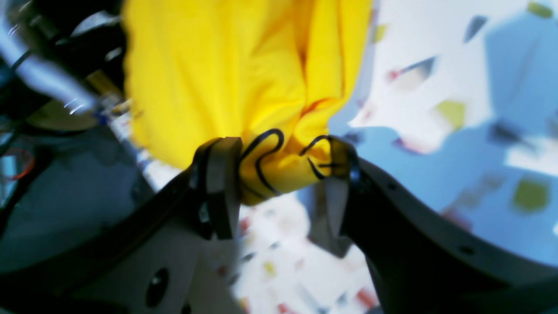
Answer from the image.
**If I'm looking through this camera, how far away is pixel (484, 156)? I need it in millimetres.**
Approximately 80 mm.

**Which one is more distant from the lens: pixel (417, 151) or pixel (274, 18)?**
Pixel (274, 18).

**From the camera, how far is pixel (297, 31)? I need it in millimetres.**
Approximately 109 mm.

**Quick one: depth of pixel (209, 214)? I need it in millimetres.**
Approximately 86 mm.

